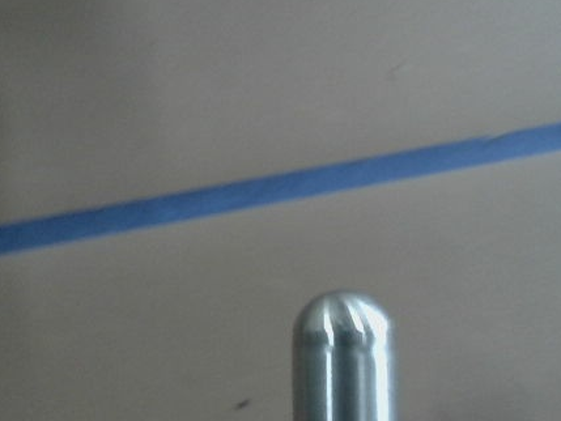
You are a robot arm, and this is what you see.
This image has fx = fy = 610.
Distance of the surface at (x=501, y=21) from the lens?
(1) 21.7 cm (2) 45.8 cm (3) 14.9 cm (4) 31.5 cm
(1)

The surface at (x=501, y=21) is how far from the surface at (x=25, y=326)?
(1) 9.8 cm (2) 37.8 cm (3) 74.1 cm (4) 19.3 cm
(4)

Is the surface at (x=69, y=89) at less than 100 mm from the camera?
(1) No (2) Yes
(1)

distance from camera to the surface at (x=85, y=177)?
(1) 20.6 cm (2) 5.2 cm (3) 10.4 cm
(1)

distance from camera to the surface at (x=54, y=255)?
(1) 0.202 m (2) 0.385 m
(1)

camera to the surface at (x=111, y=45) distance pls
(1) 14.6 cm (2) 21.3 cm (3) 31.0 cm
(2)

